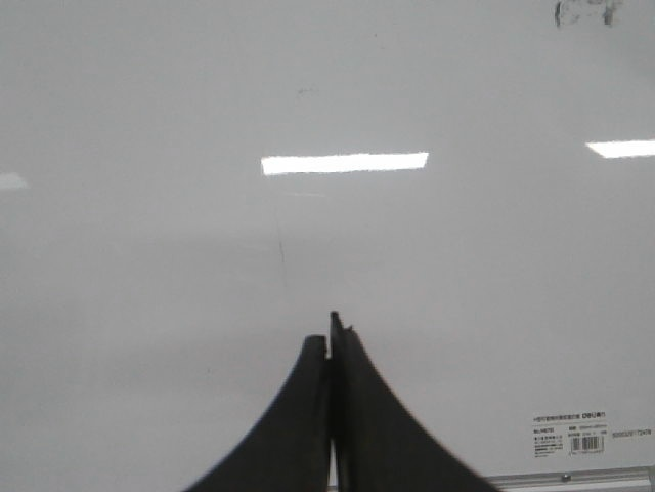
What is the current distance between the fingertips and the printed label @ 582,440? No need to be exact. approx 28 centimeters
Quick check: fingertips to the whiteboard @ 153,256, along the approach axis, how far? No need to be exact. 18 centimeters along the approach axis.
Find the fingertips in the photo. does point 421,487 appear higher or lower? In the photo, point 421,487 appears lower than the fingertips.
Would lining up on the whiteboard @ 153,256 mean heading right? No.
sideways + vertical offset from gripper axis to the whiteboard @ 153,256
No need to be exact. It's 11 centimeters left and 5 centimeters down.
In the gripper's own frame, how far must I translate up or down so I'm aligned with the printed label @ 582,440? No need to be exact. It's 17 centimeters down in the gripper's frame.
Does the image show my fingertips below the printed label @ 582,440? No.
